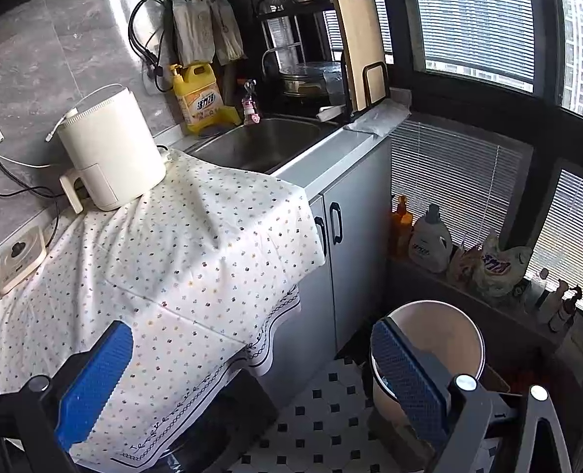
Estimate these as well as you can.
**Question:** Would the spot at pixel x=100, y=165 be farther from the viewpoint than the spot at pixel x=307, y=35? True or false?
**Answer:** False.

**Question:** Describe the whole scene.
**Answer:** This is a kitchen seen from above a counter, with a patterned cloth over the near part and a metal sink beyond it. A white kettle-like appliance stands on the cloth, and grey cupboards sit below the sink. To the right, a round white bucket and several bottles and bags are on or near the floor by windows with blinds.

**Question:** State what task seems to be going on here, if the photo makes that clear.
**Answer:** No task is clearly under way; the gripper is just open with nothing held in it.

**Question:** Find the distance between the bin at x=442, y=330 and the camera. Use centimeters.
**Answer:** 61.3 cm, roughly.

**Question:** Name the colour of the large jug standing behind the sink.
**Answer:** The large jug is yellow.

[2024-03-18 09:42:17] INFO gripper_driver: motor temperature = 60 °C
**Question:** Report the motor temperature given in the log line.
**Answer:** 60 °C

